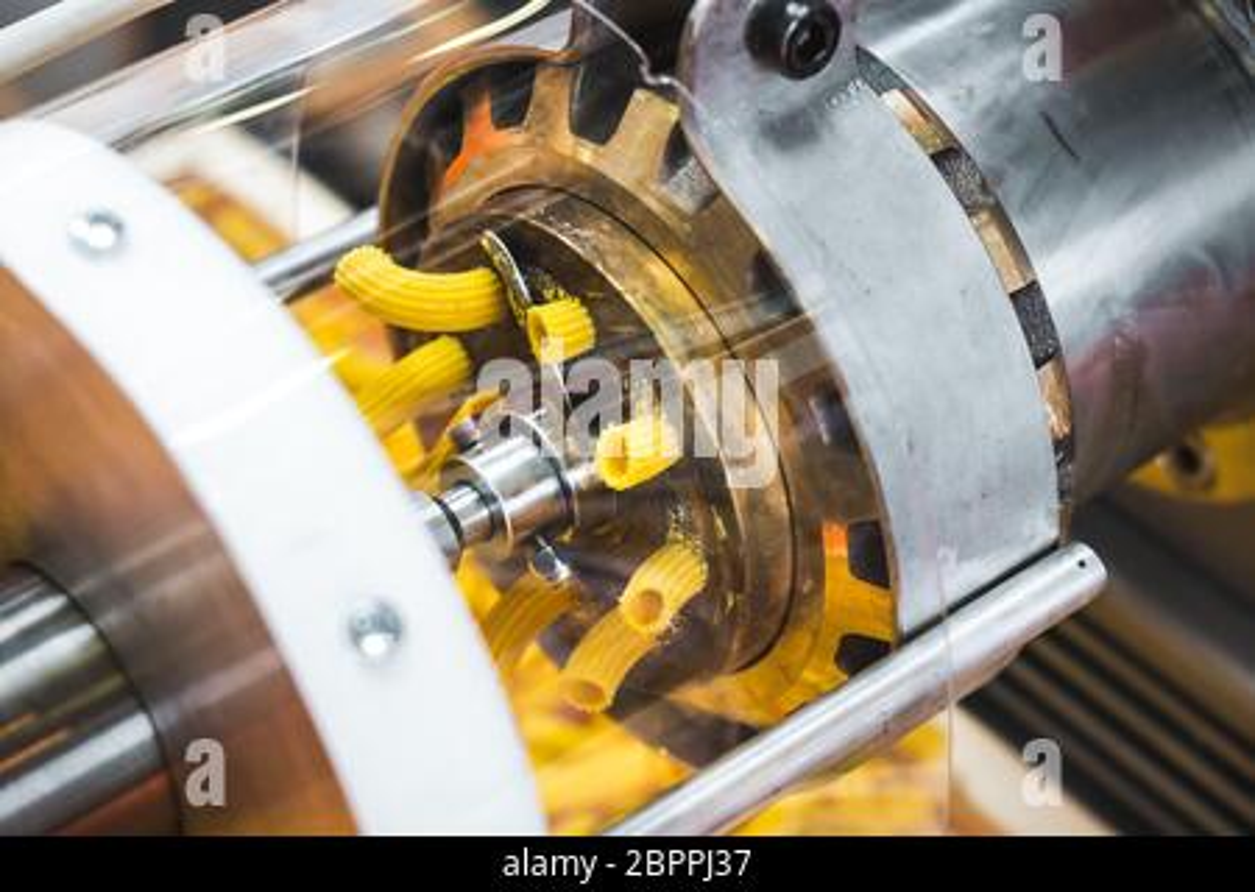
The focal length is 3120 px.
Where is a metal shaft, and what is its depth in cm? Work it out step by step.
Location: (879, 701)
Edge pixels: (617, 834), (1103, 567)
Size in pixels = √((1103 − 617)² + (834 − 567)²) = 555 px
Physical size ≈ 12.4 cm
Depth = focal length × physical size / size in pixels = 3120 × 12.4 / 555 = 69.7 cm
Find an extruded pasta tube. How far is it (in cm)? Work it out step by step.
Location: (422, 294)
Edge pixels: (336, 274), (506, 310)
Size in pixels = √((506 − 336)² + (310 − 274)²) = 174 px
Physical size ≈ 4.1 cm
Depth = focal length × physical size / size in pixels = 3120 × 4.1 / 174 = 73.5 cm
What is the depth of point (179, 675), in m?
0.66
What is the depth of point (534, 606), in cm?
73.6
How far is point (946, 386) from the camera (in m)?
0.71
